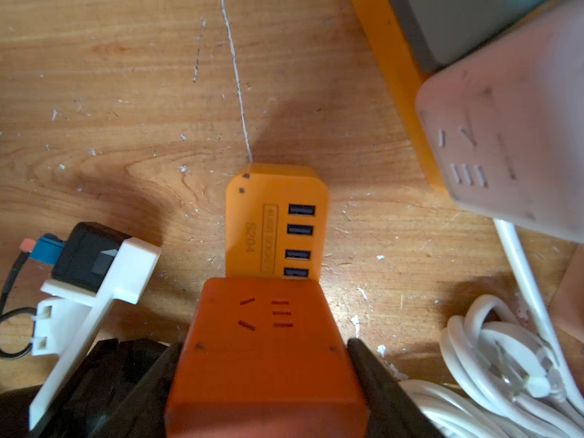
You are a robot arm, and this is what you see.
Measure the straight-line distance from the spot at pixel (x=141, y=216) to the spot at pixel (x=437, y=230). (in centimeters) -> It's about 19.6 cm.
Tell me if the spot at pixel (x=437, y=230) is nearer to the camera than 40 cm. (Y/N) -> Y
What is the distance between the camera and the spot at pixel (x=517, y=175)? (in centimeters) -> The camera is 7.6 cm from the spot at pixel (x=517, y=175).
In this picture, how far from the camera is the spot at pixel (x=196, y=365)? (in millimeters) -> 70 mm from the camera.
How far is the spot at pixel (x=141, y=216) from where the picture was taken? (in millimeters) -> It's about 162 mm away.
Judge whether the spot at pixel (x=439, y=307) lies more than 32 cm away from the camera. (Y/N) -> N
